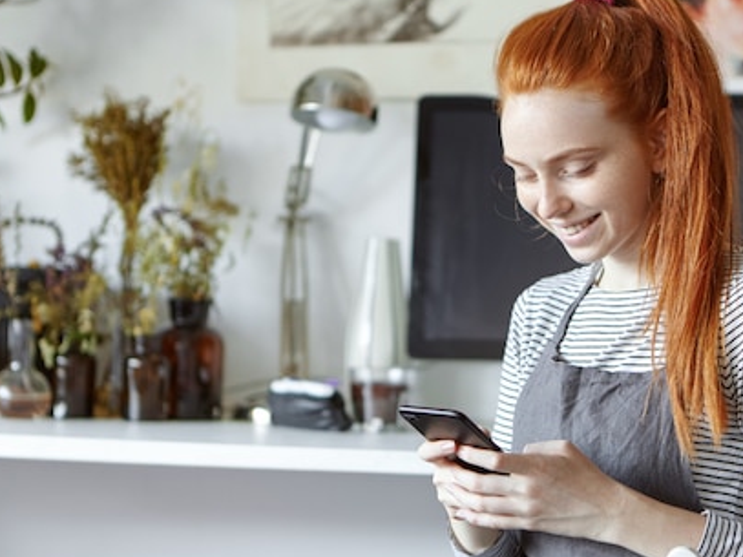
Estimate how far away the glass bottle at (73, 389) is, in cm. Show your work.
Edges: (74, 350), (73, 418)
True size ≈ 10.1 cm
Size in the image = √((74 − 73)² + (418 − 350)²) = 68 px
Focal length ≈ 1450 px
Depth = focal length × true size ÷ size in the image = 1450 × 10.1 ÷ 68 = 215.4 cm
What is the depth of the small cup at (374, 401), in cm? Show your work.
Edges: (348, 388), (407, 388)
True size ≈ 8.5 cm
Size in the image = 407 − 348 = 59 px
Depth = focal length × true size ÷ size in the image = 1450 × 8.5 ÷ 59 = 208.9 cm
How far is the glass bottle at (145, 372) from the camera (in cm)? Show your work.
Edges: (147, 334), (144, 420)
True size ≈ 12.8 cm
Size in the image = √((147 − 144)² + (420 − 334)²) = 86 px
Depth = focal length × true size ÷ size in the image = 1450 × 12.8 ÷ 86 = 215.8 cm
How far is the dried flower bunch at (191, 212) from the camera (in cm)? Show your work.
Edges: (217, 145), (142, 279)
True size ≈ 24.0 cm
Size in the image = √((217 − 142)² + (279 − 145)²) = 154 px
Depth = focal length × true size ÷ size in the image = 1450 × 24.0 ÷ 154 = 226.0 cm
